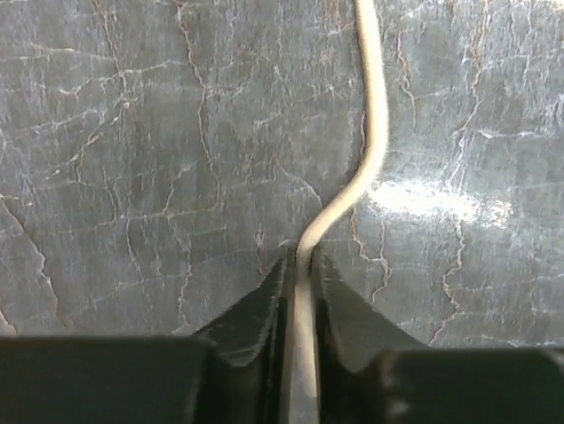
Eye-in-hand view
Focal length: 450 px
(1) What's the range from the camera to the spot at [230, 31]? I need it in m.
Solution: The camera is 0.134 metres from the spot at [230, 31].
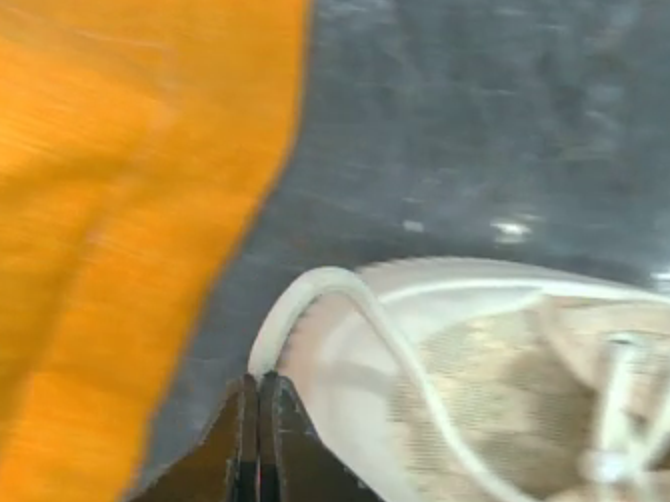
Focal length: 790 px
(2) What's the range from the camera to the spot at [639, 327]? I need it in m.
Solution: The camera is 0.205 metres from the spot at [639, 327].
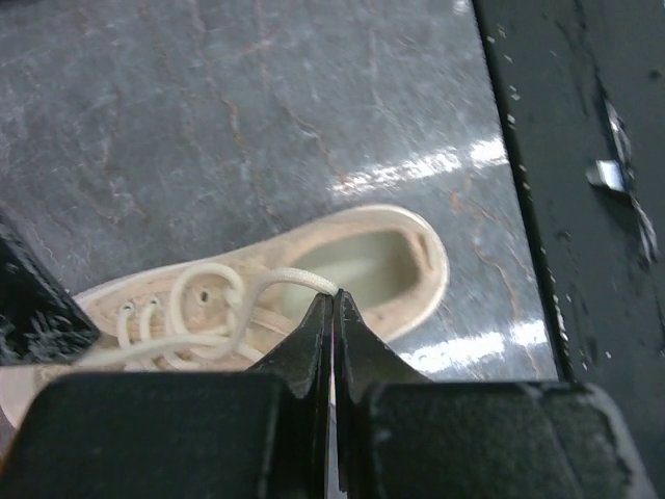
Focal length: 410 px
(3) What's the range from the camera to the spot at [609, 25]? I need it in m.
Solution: The camera is 0.258 metres from the spot at [609, 25].
